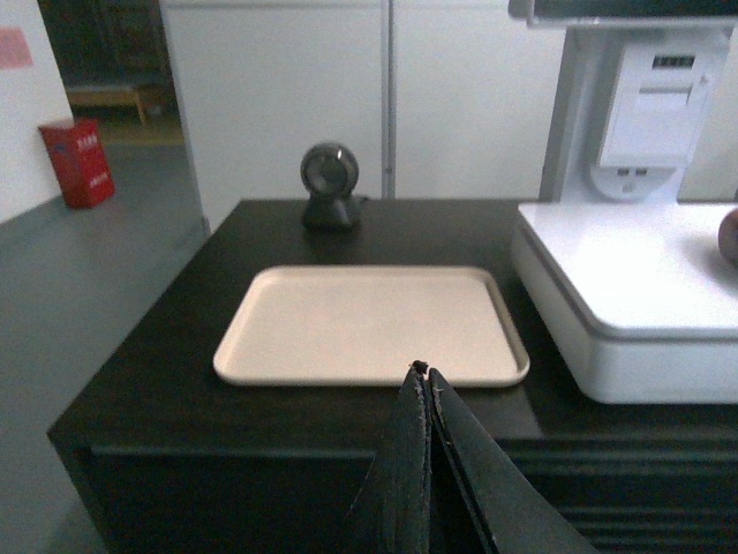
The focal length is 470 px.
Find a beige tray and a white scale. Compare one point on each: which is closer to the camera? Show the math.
Beige tray: at (311, 323), depth ≈ 51.7 cm
White scale: at (660, 346), depth ≈ 35.7 cm
Compare the depths: 35.7 < 51.7
Answer: white scale
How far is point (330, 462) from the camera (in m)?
0.38
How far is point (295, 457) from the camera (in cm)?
37.9
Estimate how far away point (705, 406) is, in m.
0.39
